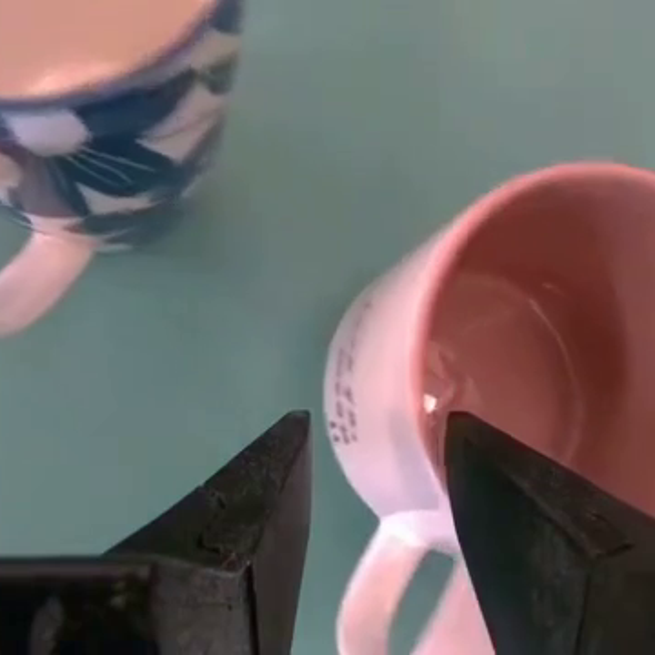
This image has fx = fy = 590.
Please find the distance between the blue-patterned mug at (x=88, y=128) and the gripper's fingertips. Tell me briefly.
Measured from the fingertips, the blue-patterned mug at (x=88, y=128) is 2.9 in away.
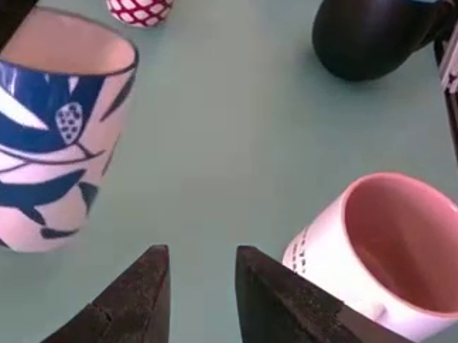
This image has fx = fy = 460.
Please find the distance between the blue-and-white leaf-patterned mug at (x=34, y=124) and the gripper's fingertips. Tell me briefly.
Measured from the fingertips, the blue-and-white leaf-patterned mug at (x=34, y=124) is 4.1 in away.
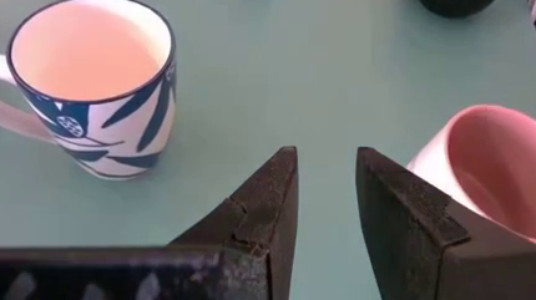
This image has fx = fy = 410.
Please find the distance between the pink-inside mug and the gripper's fingertips. Tell me briefly.
Measured from the fingertips, the pink-inside mug is 9.7 in away.
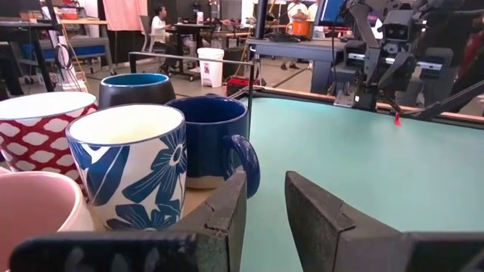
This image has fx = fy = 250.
Please find the distance between the navy mug at (x=215, y=140) and the gripper's fingertips. Tell me briefly.
Measured from the fingertips, the navy mug at (x=215, y=140) is 6.3 in away.
